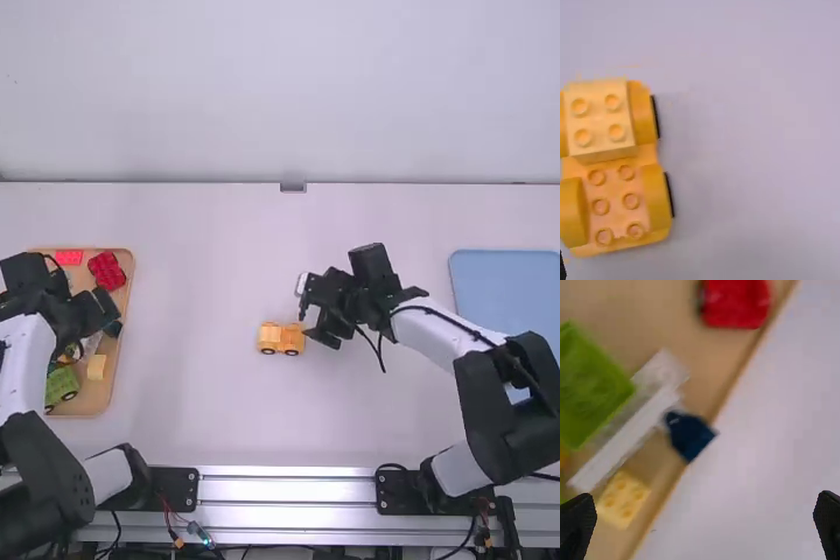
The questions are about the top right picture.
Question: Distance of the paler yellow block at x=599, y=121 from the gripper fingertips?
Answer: Close to 88 mm.

